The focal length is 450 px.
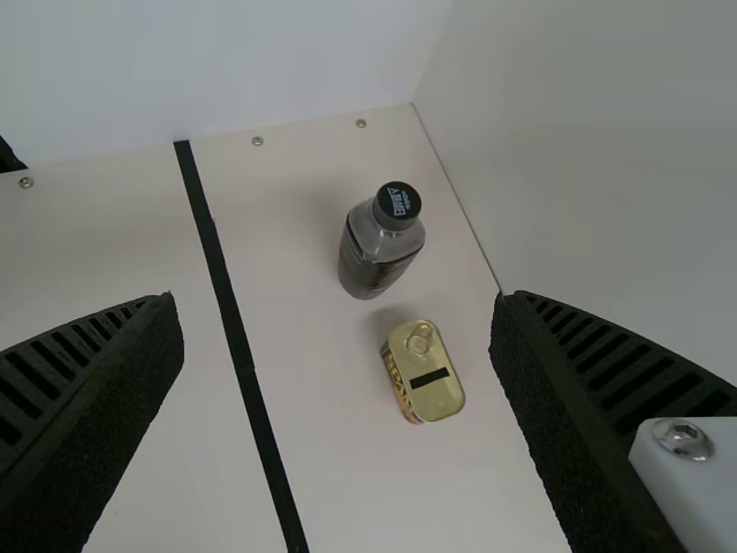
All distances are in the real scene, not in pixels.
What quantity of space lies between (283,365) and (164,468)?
0.143 metres

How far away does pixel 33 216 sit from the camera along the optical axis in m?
0.481

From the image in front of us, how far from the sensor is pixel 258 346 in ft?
1.558

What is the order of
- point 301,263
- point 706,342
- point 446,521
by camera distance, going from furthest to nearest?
point 301,263 > point 446,521 > point 706,342

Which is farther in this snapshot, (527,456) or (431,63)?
(431,63)

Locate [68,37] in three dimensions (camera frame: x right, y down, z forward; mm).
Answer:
(-261, -207, 388)

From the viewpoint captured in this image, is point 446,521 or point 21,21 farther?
point 446,521

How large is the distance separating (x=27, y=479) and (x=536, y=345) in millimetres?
87

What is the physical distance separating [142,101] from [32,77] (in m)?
0.095

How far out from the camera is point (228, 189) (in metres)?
0.536

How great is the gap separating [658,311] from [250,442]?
15.11 inches

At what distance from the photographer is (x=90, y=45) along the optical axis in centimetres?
40.1

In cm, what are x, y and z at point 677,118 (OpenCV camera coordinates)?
(21.6, -11.0, 31.3)

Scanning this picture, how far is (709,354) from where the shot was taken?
338 millimetres

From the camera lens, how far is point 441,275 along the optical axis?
0.549 meters

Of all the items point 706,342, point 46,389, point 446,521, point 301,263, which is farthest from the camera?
point 301,263

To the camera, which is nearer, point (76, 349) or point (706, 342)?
point (76, 349)

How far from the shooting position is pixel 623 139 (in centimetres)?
35.6

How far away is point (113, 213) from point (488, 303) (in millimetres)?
443

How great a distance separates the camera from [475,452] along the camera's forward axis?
477 millimetres

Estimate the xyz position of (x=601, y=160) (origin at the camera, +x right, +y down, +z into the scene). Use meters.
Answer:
(0.196, -0.097, 0.380)

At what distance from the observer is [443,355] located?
0.462 m

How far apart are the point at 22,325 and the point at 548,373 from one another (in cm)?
51.6
